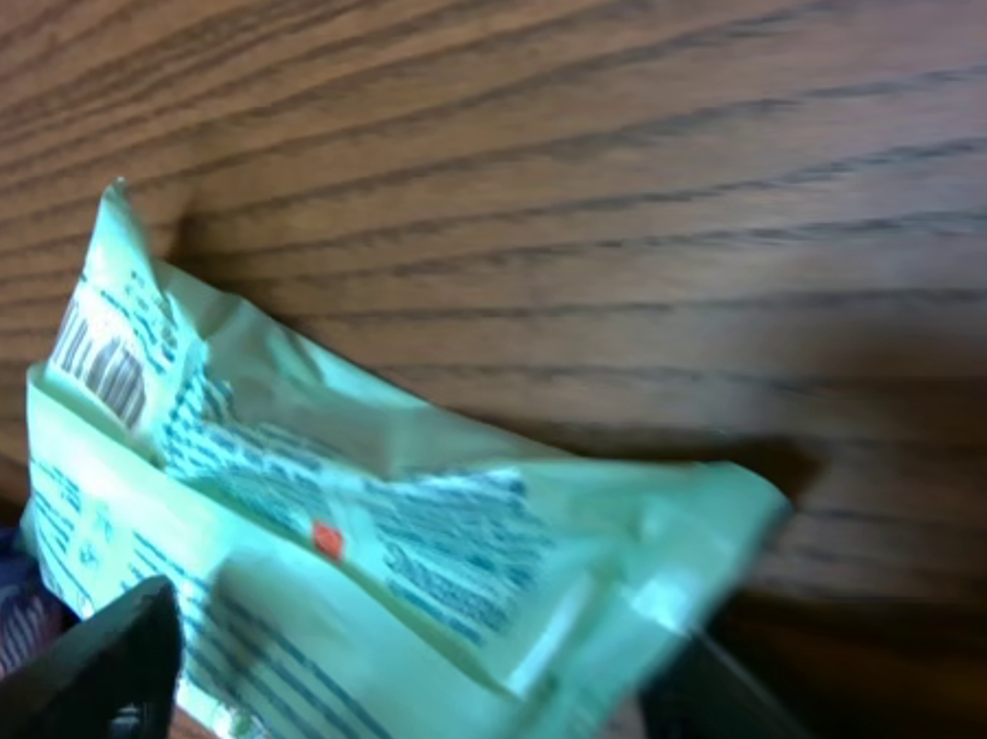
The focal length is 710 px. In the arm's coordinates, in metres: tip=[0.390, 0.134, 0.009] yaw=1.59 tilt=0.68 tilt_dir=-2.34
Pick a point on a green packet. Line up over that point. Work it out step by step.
Green packet: pixel (443, 578)
Where the gripper would land: (403, 618)
Offset right in the picture ≈ 0.005 m
Offset up in the picture ≈ 0.006 m
Picture right, in the arm's axes = (cos(yaw), sin(yaw)) = (cos(1.59), sin(1.59)) = (-0.019, 1.000)
Picture up, in the arm's axes = (-sin(yaw), cos(yaw)) = (-1.000, -0.019)
Move = offset right · picture right + offset up · picture up = 0.005 · (-0.019, 1.000) + 0.006 · (-1.000, -0.019) = (-0.006, 0.005) m
Target = tip + move = (0.390, 0.134) + (-0.006, 0.005) = (0.384, 0.139) m
Length of the move = √((-0.006)² + 0.005²) = 0.008 m
Lined up before the move (within 0.02 m)? 0.008 < 0.02, so yes
